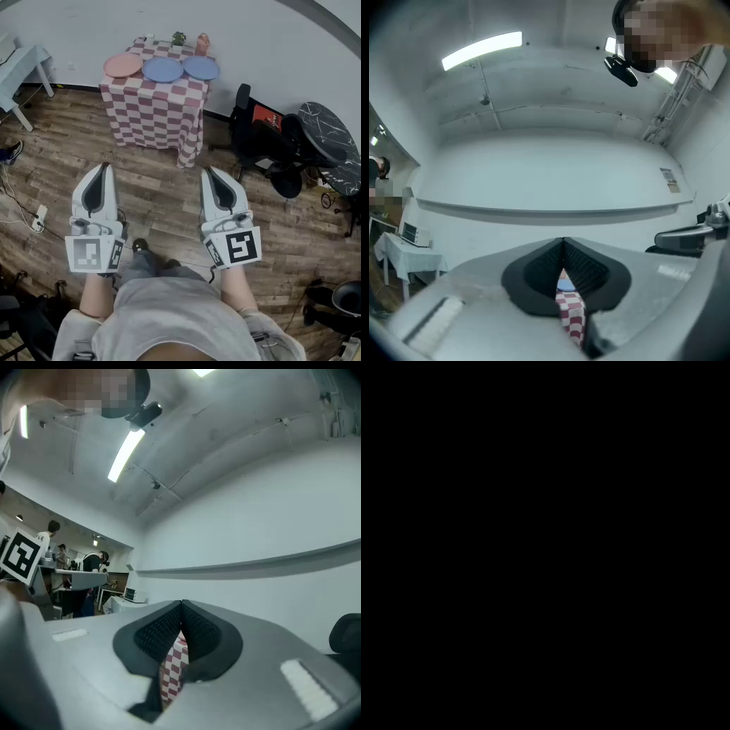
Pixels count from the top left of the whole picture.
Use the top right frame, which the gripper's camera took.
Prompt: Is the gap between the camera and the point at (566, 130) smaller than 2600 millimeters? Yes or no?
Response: yes

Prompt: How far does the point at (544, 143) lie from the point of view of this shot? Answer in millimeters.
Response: 1739 millimeters

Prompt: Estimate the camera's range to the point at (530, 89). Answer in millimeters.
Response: 1479 millimeters

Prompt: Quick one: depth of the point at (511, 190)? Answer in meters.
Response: 1.285 meters

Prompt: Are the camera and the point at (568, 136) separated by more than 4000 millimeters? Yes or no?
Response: no

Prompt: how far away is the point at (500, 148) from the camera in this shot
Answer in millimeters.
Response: 1718 millimeters

